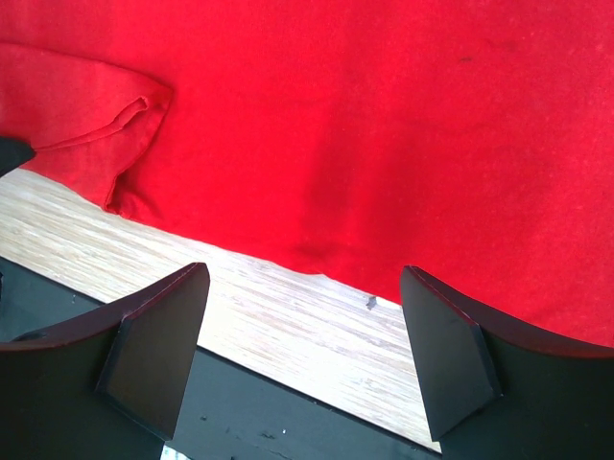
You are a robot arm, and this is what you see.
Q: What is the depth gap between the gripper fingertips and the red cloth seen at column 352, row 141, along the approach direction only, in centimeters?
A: around 11.2 cm
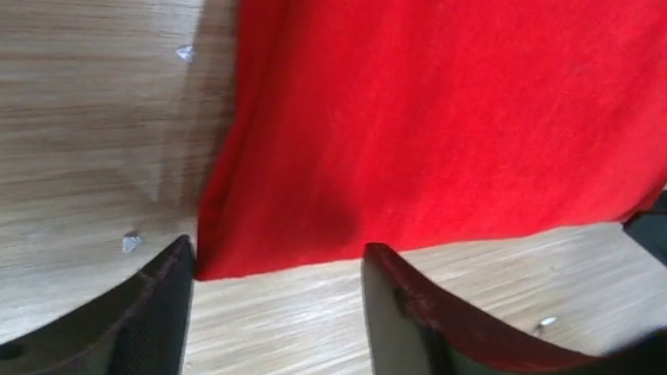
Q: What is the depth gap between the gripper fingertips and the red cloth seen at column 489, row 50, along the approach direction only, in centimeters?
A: around 5.0 cm
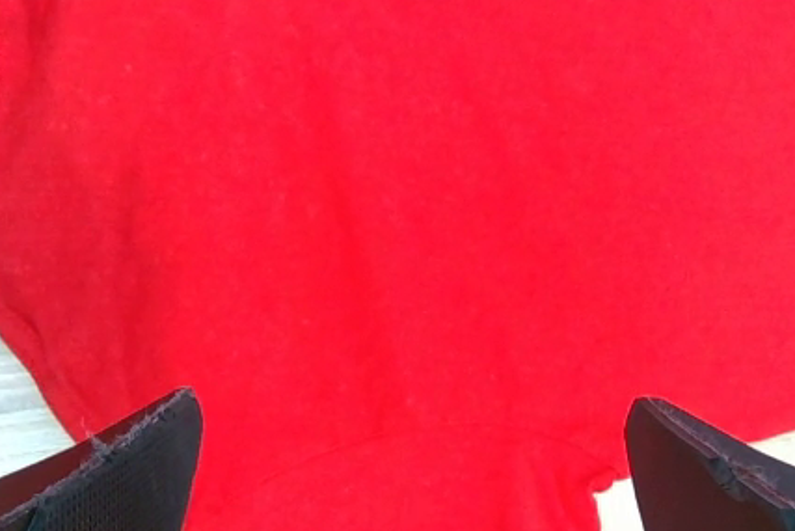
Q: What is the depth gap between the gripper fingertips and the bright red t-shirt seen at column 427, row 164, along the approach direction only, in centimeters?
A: around 17.4 cm
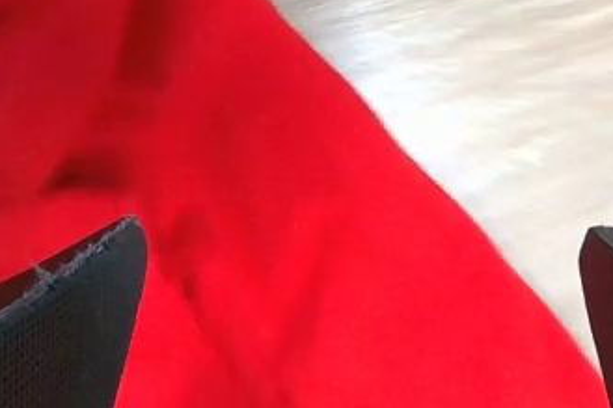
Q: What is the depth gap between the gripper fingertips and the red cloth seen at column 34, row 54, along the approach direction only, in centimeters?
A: around 7.6 cm
